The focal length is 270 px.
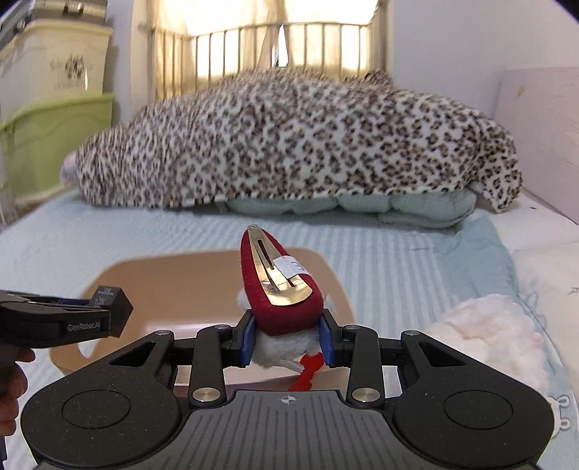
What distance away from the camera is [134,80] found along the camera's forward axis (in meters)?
1.188

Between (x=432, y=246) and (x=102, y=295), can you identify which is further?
(x=432, y=246)

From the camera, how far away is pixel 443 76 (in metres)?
0.921

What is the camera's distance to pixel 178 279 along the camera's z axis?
0.350 m

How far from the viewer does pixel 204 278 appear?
0.355 metres

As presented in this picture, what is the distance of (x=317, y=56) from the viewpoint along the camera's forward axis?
1.507 m

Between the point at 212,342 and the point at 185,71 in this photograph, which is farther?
the point at 185,71

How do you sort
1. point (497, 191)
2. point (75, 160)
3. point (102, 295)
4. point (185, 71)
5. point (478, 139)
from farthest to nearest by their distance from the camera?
point (185, 71), point (75, 160), point (497, 191), point (478, 139), point (102, 295)

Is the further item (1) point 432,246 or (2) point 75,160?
(2) point 75,160

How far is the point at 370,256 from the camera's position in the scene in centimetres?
53.6

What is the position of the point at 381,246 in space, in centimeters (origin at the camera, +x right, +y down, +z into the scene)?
(20.3, -1.6, 57.0)

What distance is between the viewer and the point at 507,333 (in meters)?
0.178

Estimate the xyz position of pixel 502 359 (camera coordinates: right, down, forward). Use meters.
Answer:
(0.172, 0.085, 0.154)

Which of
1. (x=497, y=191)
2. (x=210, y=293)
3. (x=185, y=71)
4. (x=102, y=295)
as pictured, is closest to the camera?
(x=102, y=295)

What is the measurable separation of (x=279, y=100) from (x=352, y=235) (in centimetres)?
38.6

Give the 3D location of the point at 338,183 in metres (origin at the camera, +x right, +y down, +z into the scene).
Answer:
(0.117, -0.165, 0.615)

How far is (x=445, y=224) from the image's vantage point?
0.639 meters

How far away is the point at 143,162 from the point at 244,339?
2.641 ft

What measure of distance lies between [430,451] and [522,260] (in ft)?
1.980

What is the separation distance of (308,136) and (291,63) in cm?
145.9

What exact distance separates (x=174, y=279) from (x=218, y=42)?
2.037 metres

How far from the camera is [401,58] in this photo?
3.071 feet
